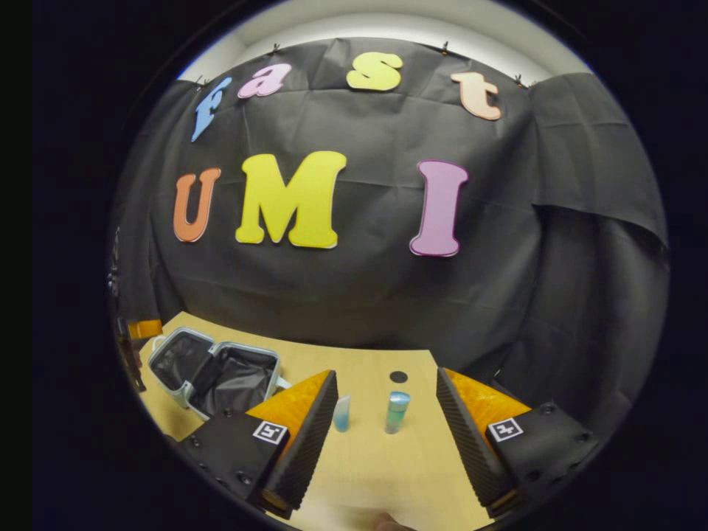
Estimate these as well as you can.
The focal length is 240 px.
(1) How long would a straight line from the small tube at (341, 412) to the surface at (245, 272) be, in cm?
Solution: 60.8
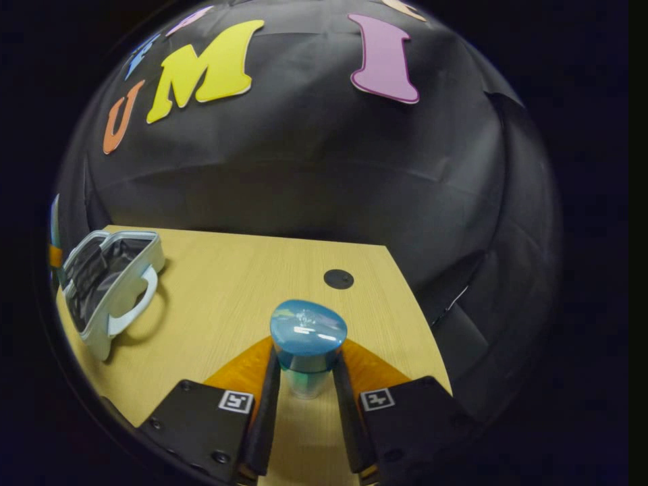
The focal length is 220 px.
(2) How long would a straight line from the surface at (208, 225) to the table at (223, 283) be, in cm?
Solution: 29.5
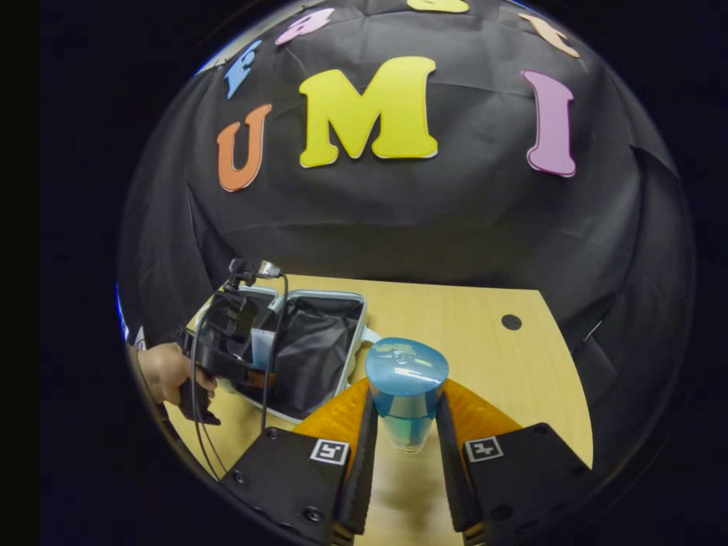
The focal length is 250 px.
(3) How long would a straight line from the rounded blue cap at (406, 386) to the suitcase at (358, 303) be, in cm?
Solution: 47.0
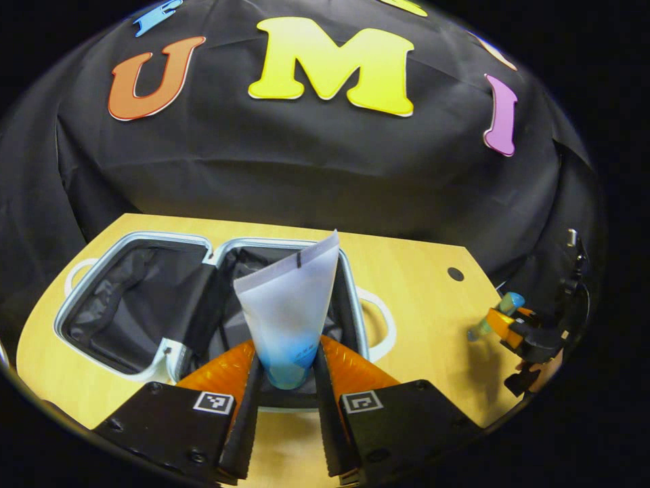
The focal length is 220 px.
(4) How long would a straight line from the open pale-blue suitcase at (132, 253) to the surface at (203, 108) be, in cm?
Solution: 37.7
